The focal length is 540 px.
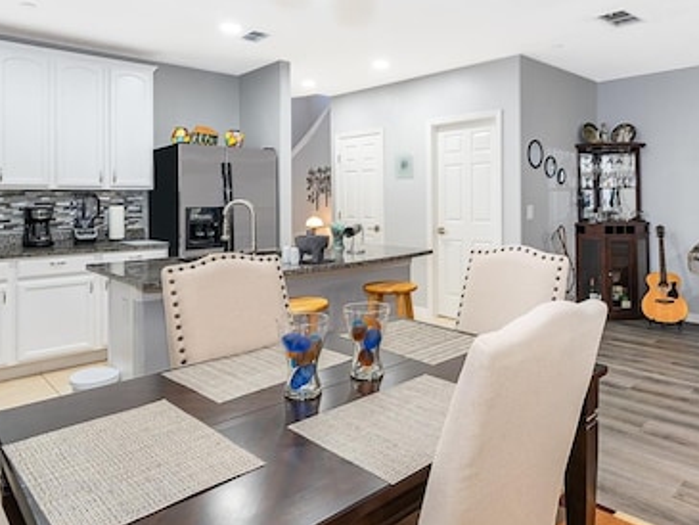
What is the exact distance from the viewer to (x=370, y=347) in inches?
62.8

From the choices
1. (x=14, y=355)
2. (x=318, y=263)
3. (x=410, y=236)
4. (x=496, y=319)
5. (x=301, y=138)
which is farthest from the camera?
(x=301, y=138)

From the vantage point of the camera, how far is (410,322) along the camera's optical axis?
221 cm

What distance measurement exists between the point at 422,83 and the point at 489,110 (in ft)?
3.23

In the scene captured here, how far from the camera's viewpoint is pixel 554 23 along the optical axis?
3839mm

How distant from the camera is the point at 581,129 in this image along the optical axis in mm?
5568

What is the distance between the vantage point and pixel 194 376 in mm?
1692

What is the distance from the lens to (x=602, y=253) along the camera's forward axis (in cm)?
528

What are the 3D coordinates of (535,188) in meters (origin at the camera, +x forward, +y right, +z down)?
(5.03, 1.81, -0.72)

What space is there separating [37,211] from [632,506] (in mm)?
4593

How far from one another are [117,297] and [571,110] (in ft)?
15.3

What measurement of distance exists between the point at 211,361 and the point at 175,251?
10.5 feet

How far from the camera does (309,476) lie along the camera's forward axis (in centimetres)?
108

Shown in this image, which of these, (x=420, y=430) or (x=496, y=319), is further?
(x=496, y=319)

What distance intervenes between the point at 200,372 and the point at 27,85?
368 centimetres

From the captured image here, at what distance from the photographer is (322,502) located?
99 centimetres

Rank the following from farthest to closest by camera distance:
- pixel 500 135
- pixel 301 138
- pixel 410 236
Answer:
pixel 301 138, pixel 410 236, pixel 500 135

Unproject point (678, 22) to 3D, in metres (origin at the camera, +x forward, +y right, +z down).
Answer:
(3.74, 2.50, -1.82)

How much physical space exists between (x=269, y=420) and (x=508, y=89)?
4.32m

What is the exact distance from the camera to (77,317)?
14.3 ft

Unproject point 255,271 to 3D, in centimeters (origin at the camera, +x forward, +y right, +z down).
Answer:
(212, -35, 3)

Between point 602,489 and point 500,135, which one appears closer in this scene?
point 602,489

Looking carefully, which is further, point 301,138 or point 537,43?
point 301,138
